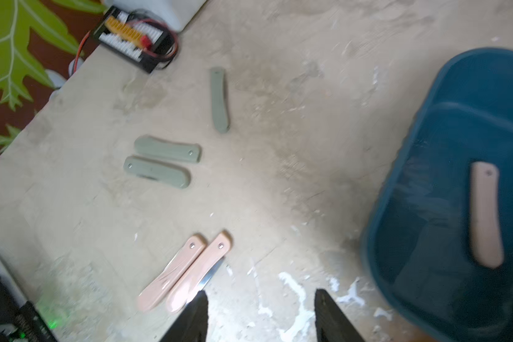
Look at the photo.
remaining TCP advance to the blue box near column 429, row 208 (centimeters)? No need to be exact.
13 cm

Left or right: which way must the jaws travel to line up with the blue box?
right

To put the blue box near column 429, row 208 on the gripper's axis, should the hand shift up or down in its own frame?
down

